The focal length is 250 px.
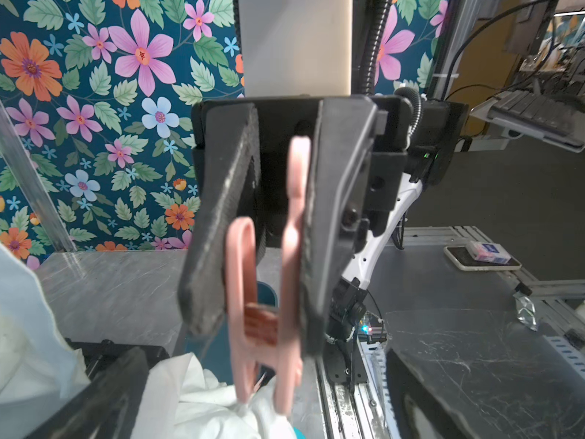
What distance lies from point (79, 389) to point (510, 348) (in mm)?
713

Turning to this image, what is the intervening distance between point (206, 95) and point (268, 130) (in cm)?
54.1

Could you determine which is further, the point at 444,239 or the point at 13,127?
the point at 444,239

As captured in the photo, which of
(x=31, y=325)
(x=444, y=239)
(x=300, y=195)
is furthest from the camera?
(x=444, y=239)

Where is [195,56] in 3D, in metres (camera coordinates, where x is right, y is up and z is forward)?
(-0.211, 0.328, 0.513)

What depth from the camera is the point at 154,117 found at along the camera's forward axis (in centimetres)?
56.3

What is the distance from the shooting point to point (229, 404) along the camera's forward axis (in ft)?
1.110

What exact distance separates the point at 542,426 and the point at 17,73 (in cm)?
115.5

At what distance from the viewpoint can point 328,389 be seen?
1.433 ft

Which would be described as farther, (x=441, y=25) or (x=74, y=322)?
(x=441, y=25)

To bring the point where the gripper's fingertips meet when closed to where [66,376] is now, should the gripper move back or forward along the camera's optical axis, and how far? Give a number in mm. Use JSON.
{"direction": "forward", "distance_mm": 74}

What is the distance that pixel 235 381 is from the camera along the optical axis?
70 mm

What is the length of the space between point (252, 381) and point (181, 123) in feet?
2.066

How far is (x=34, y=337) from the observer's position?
168mm

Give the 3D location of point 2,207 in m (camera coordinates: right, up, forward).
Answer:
(-0.738, 0.029, 0.555)

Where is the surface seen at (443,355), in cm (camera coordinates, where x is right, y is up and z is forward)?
(29.2, -25.0, 50.8)

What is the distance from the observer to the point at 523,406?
448mm

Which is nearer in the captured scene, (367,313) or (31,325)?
(31,325)

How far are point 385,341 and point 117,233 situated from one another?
2.543ft

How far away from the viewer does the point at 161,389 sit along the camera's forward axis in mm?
299

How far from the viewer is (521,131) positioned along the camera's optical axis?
0.555 meters

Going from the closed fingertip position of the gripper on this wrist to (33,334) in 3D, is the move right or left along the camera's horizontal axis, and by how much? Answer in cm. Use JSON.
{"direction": "left", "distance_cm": 18.8}

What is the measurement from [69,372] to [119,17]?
0.590m

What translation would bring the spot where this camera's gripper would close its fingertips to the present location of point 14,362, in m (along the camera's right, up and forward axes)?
(-0.240, -0.069, 0.101)

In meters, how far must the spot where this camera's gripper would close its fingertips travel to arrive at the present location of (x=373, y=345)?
0.486

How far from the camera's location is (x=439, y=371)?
0.481m

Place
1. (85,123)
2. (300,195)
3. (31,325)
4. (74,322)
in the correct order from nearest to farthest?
(300,195) < (31,325) < (74,322) < (85,123)
